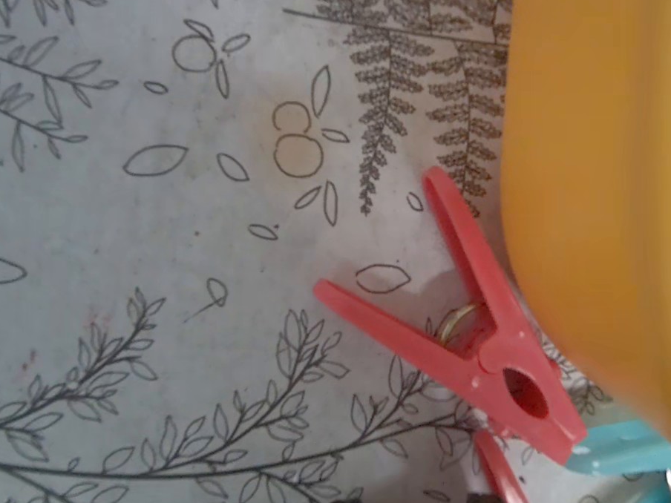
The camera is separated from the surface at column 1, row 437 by 9.5 cm.
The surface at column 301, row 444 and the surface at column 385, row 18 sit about 7.7 cm from each other.
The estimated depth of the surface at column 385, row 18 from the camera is 9.3 cm.
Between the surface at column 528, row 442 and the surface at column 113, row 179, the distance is 8.7 cm.
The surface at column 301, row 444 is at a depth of 9.7 cm.
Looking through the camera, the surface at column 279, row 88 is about 9.3 cm away.
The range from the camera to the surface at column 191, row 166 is 9.4 cm.
